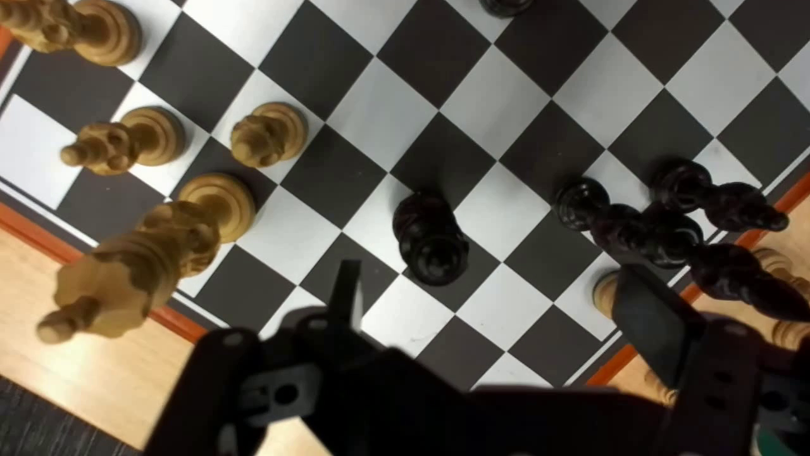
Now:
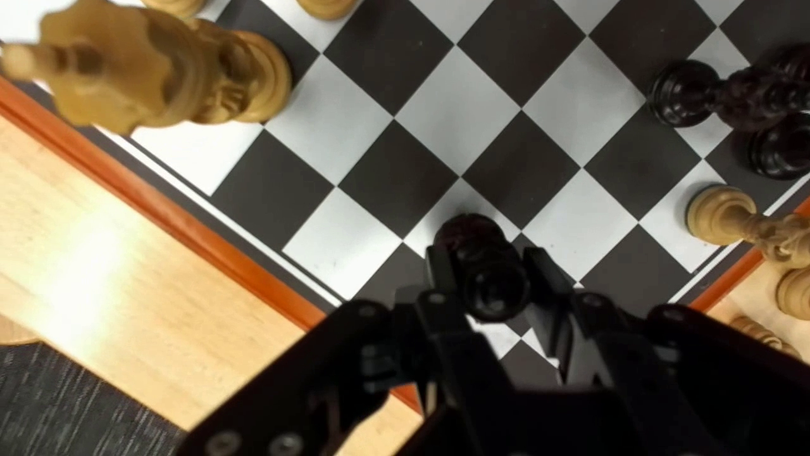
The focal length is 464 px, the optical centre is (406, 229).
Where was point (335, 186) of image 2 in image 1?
[297, 285]
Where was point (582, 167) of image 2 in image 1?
[502, 262]
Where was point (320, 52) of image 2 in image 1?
[278, 183]
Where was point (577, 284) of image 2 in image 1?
[505, 352]
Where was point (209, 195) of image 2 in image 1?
[193, 297]
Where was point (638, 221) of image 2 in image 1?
[553, 302]
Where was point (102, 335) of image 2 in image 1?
[111, 404]
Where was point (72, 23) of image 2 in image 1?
[76, 283]
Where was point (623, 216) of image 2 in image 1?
[540, 298]
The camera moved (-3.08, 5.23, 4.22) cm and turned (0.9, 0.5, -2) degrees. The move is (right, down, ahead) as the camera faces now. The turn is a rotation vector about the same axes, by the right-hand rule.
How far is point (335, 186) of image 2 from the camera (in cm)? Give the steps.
In image 1: (297, 285)
Lens distortion: small
Without the rotation = (297, 285) rotated by (-0.9, -0.5, 2) degrees = (290, 289)
Shift in y = 289 - 186 = 103 px
Pixels from centre = 289 - 229 = 60 px
Depth = (focal length * move down - pixels from centre * move ahead) / shift = (464 * 5.23 - 60 * 4.22) / 103 = (2426.72 - 253.2) / 103 = 2173.52 / 103 = 21.1 cm
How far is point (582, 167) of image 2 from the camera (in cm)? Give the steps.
In image 1: (502, 262)
Lens distortion: small
Without the rotation = (502, 262) rotated by (-0.9, -0.5, 2) degrees = (497, 273)
Shift in y = 273 - 167 = 106 px
Pixels from centre = 273 - 229 = 44 px
Depth = (focal length * move down - pixels from centre * move ahead) / shift = (464 * 5.23 - 44 * 4.22) / 106 = (2426.72 - 185.68) / 106 = 2241.04 / 106 = 21.1 cm
